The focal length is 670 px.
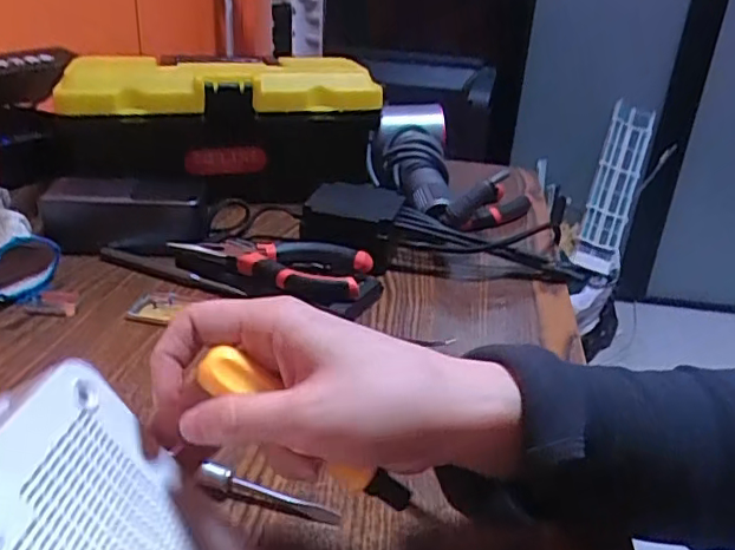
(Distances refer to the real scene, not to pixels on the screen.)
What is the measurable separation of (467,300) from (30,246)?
328mm

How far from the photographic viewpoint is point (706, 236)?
1719 millimetres

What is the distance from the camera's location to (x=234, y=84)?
1.874 ft

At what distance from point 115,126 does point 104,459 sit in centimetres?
39.0

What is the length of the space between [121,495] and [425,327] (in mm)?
288

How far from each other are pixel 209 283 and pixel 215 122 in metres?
0.165

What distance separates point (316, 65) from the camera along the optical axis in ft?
2.124

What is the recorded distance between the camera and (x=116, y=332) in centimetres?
45.2

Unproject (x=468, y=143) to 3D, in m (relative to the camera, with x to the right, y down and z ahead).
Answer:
(0.210, -0.274, 1.388)

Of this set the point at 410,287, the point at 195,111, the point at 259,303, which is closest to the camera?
the point at 259,303

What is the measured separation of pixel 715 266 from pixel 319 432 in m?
1.787

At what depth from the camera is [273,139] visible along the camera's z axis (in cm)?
61.9

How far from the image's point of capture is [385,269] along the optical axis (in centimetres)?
56.3

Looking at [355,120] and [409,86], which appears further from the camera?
[409,86]

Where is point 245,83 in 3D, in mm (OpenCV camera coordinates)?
(-104, -164, 568)

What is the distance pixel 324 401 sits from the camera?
0.230 meters

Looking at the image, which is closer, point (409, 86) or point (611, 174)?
point (409, 86)

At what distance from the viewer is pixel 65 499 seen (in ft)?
0.691

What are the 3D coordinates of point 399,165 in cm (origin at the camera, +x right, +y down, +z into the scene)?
(3.1, -10.4, 63.5)

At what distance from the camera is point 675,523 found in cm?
29.7

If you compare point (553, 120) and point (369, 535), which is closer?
point (369, 535)

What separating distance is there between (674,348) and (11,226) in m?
1.544

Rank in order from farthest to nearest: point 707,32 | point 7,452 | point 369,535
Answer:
point 707,32 → point 369,535 → point 7,452
